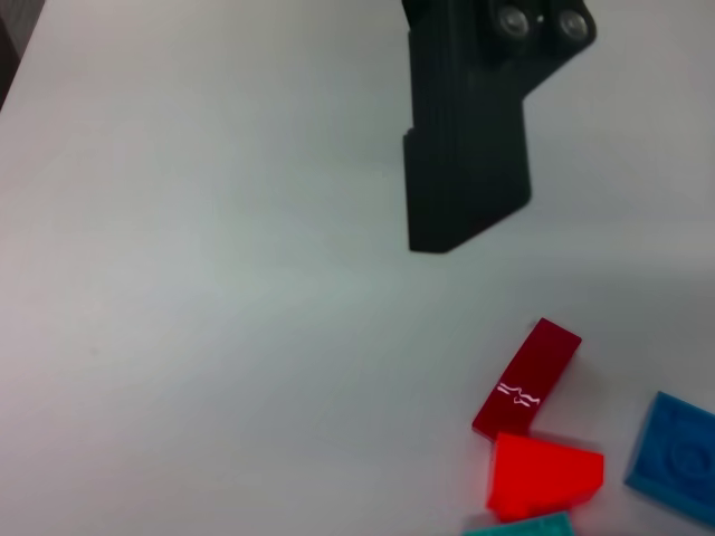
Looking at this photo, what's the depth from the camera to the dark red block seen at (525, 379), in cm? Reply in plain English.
Roughly 22.2 centimetres.
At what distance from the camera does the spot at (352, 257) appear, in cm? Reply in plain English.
About 26.6 centimetres.
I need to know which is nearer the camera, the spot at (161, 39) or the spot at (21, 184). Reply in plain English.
I'd say the spot at (21, 184).
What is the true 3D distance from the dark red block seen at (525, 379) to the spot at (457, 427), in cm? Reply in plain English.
Roughly 2.7 centimetres in a straight line.
